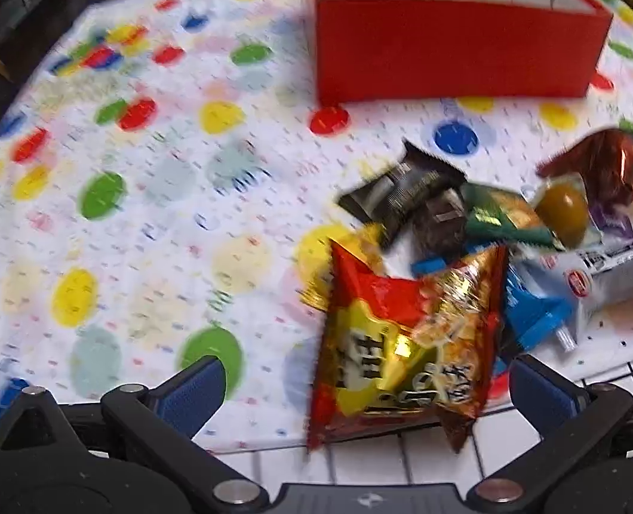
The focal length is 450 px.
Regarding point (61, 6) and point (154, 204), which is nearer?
point (154, 204)

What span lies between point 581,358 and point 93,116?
473 millimetres

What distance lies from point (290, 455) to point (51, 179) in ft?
1.040

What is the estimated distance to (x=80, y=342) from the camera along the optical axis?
260mm

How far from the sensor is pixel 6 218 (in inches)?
13.02

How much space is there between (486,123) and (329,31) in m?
0.159

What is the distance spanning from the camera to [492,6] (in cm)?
29.6

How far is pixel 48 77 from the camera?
18.52 inches

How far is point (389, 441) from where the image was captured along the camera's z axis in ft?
0.713

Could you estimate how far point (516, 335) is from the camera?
228 millimetres

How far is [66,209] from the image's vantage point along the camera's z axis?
1.082 ft

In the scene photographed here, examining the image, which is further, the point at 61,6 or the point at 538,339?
the point at 61,6

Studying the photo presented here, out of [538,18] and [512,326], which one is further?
[538,18]

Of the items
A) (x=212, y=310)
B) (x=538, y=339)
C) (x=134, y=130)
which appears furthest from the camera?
(x=134, y=130)

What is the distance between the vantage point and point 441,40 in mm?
326

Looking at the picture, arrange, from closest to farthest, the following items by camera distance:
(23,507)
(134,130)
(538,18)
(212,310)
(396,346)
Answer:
(23,507) → (396,346) → (212,310) → (538,18) → (134,130)

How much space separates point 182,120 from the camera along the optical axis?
1.258 feet

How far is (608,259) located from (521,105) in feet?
0.727

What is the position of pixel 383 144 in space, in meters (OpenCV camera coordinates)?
(0.053, -0.091, 0.350)

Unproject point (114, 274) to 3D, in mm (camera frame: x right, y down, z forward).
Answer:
(-142, 12, 290)

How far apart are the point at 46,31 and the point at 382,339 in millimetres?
3285

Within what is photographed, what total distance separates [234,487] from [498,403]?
0.655 feet

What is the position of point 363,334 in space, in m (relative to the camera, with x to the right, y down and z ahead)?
(0.020, 0.033, 0.189)
